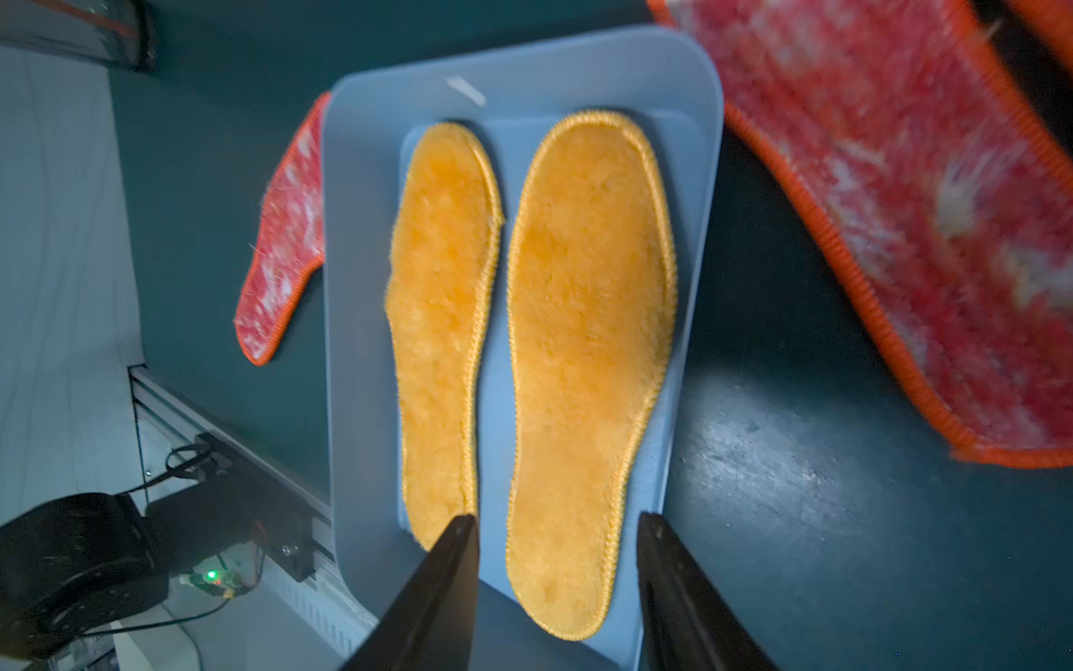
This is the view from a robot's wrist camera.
Tell me if the slanted yellow insole seen at (590, 267) would slide into a 3.1 cm opening without touching the sides.
[A] No
[B] Yes
Answer: A
How long is the slanted yellow insole seen at (590, 267) please?
[A] 44 cm
[B] 23 cm
[C] 12 cm
Answer: B
I want to know how far the slanted yellow insole seen at (590, 267) is from the camera.
[A] 16 cm
[B] 33 cm
Answer: A
